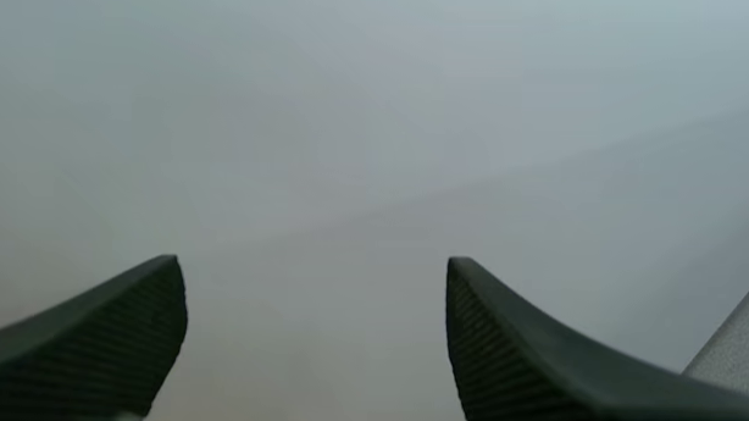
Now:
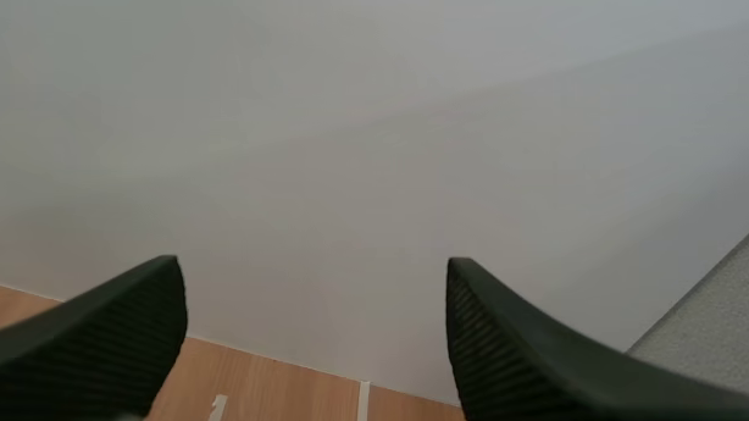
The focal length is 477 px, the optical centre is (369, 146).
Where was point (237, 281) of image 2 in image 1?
[215, 378]
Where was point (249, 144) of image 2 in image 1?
[232, 238]
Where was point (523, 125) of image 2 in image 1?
[498, 217]
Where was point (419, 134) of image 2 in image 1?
[398, 227]
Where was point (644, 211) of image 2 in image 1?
[621, 299]
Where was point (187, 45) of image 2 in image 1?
[175, 145]
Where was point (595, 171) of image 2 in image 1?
[570, 260]
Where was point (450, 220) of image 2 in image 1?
[432, 311]
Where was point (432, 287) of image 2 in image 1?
[416, 381]
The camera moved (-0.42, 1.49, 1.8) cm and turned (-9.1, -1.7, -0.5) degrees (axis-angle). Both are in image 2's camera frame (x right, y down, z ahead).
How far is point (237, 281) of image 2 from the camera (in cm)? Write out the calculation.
Same point in image 1: (215, 378)
Lens distortion: small
Corrected for the turn = (215, 378) rotated by (9.1, 1.7, 0.5) degrees = (238, 288)
Parallax in y = 288 − 281 = 7 px, too small to triangulate
Estimated depth ≈ 51.4 cm
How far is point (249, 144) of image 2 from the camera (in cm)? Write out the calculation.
Same point in image 1: (232, 238)
Lens distortion: small
Corrected for the turn = (232, 238) rotated by (9.1, 1.7, 0.5) degrees = (249, 160)
Parallax in y = 160 − 144 = 16 px
Pixels from centre = 160 − 146 = 14 px
Depth = (focal length × move down − pixels from centre × move ahead) / parallax = (477 × 1.49 − 14 × 1.8) / 16 = (710.73 − 25.2) / 16 = 685.53 / 16 = 42.8 cm
